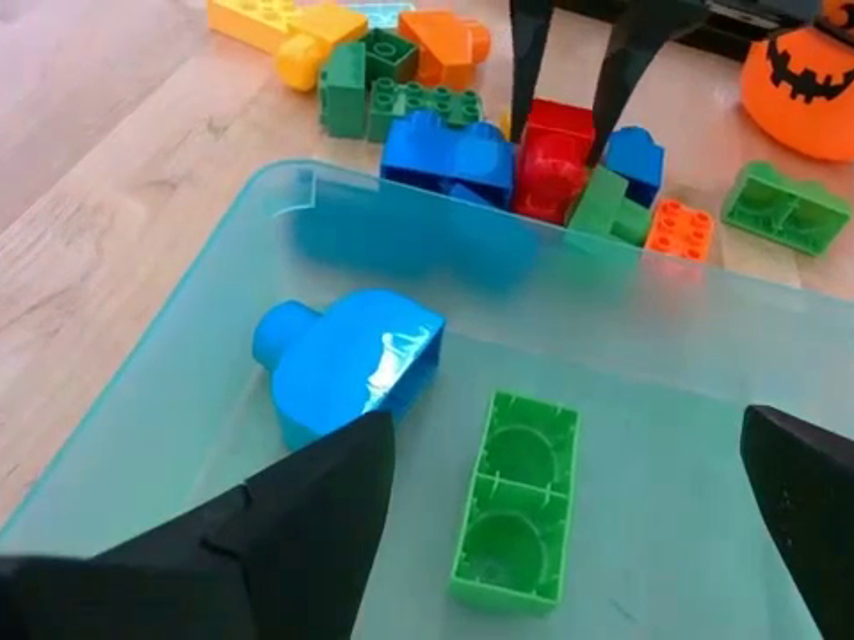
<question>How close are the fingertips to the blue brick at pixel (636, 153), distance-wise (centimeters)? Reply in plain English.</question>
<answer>The gap between the jaw tips and the blue brick at pixel (636, 153) is about 24.1 centimeters.</answer>
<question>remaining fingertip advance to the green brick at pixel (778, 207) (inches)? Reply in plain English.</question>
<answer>The forward distance from the fingertips along the approach axis to the green brick at pixel (778, 207) is 9.5 inches.</answer>
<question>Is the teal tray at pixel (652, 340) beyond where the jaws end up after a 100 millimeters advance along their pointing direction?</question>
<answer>yes</answer>
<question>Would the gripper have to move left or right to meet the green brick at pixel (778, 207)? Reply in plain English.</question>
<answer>Measured against the claw, the green brick at pixel (778, 207) lies right.</answer>
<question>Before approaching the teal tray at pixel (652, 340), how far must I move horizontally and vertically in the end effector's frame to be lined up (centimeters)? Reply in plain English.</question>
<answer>The alignment correction needed for the teal tray at pixel (652, 340) in the tool frame is 5.6 centimeters to the right and 4.4 centimeters down.</answer>
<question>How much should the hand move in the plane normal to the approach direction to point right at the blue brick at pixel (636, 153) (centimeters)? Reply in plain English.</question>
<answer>To center the blue brick at pixel (636, 153) on the tool axis, the gripper moves 5.7 centimeters to the right and 3.7 centimeters up.</answer>
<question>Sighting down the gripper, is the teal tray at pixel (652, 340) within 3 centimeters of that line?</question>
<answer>no</answer>
